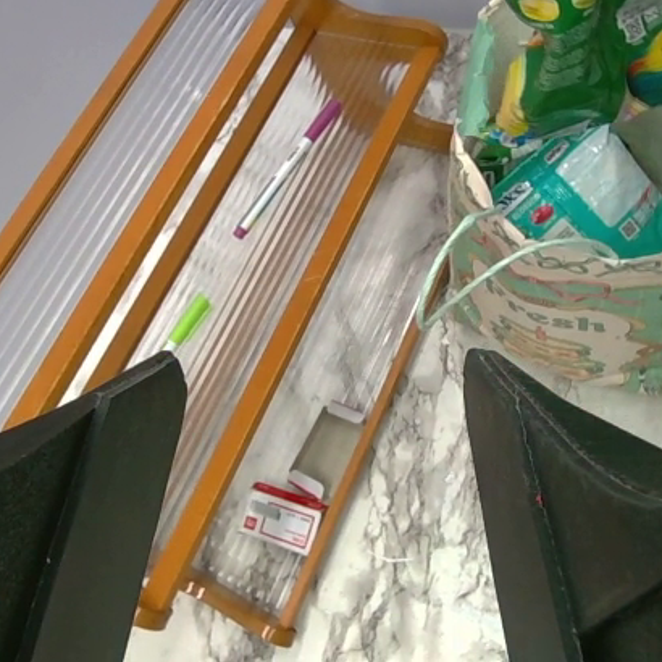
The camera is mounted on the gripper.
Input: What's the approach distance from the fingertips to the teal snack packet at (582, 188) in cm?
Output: 25.1
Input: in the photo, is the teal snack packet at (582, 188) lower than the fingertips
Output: no
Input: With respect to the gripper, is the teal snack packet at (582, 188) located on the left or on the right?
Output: right
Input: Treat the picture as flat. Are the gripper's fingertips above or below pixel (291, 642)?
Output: above
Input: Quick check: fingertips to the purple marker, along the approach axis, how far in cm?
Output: 36.7
